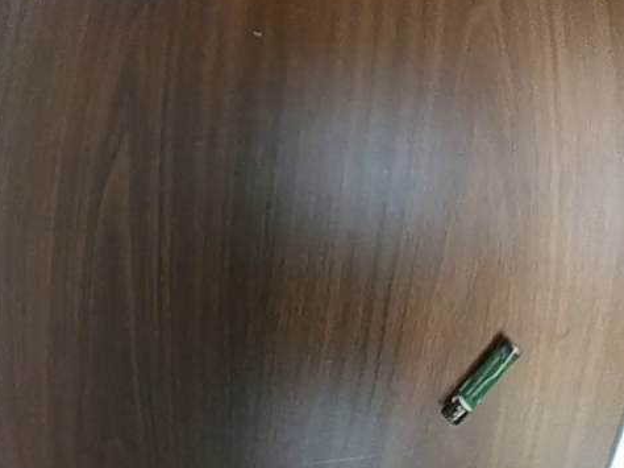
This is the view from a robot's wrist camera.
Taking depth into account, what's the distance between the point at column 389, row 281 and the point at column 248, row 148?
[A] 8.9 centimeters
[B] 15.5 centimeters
[A] 8.9 centimeters
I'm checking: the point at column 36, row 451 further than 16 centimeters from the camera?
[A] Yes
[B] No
[A] Yes
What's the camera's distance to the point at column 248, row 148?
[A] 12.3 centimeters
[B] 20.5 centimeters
[B] 20.5 centimeters
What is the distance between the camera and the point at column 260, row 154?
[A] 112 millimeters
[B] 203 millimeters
[B] 203 millimeters
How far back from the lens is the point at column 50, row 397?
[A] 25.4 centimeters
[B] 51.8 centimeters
[A] 25.4 centimeters
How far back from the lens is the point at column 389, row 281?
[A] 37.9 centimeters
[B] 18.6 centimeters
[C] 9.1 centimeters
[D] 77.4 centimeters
[B] 18.6 centimeters
